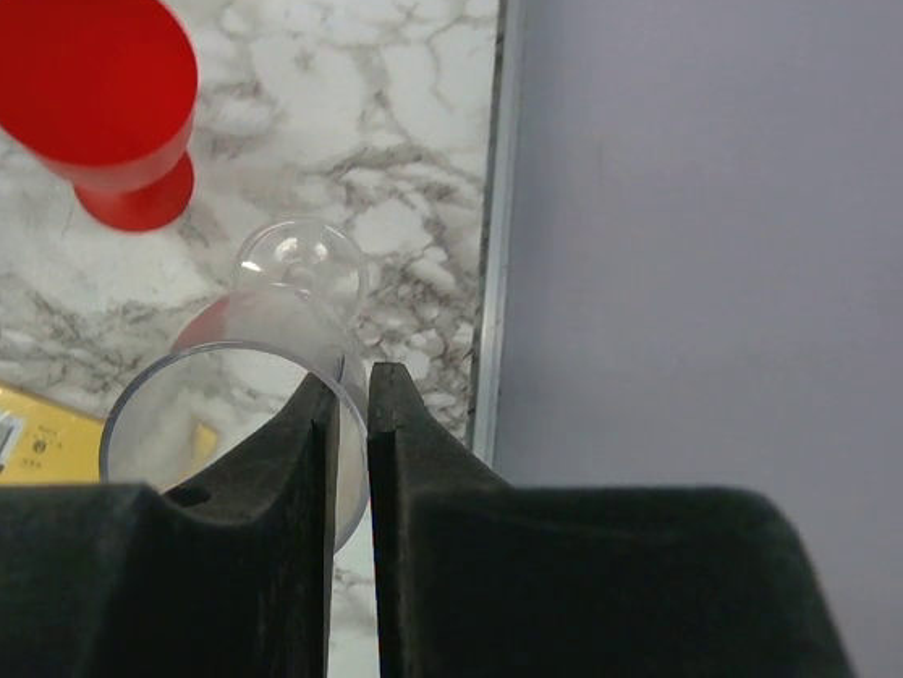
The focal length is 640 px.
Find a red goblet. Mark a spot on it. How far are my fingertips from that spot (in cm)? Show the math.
Where the fingertips would meet: at (358, 371), depth ≈ 14.9 cm
Red goblet: at (84, 63), depth ≈ 27.3 cm
Ahead = object depth - fingertip depth = 27.3 - 14.9 = 12.4 cm
Right of the fingertips ≈ -12.4 cm
Down from the fingertips ≈ -11.7 cm
Distance = sqrt(ahead^2 + right^2 + down^2) = sqrt(12.4^2 + (-12.4)^2 + (-11.7)^2) = 21.1 cm
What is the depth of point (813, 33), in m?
0.268
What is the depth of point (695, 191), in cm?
32.4
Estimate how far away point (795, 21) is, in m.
0.277
